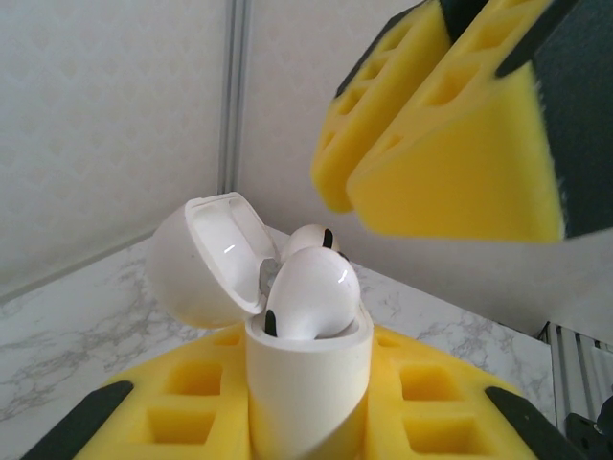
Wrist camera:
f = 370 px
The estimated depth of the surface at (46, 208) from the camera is 0.554 m.
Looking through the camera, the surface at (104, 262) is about 0.623 m away.
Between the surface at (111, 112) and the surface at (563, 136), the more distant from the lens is the surface at (111, 112).
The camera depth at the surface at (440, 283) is 0.747 m.
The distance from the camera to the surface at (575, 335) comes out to 0.648 m.
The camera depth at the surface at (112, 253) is 0.654 m.
